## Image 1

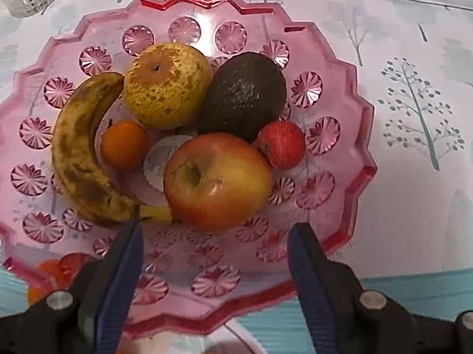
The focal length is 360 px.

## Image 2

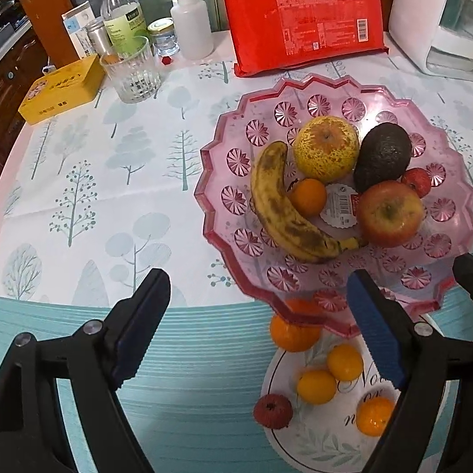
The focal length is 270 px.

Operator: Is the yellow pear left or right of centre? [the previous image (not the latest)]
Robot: left
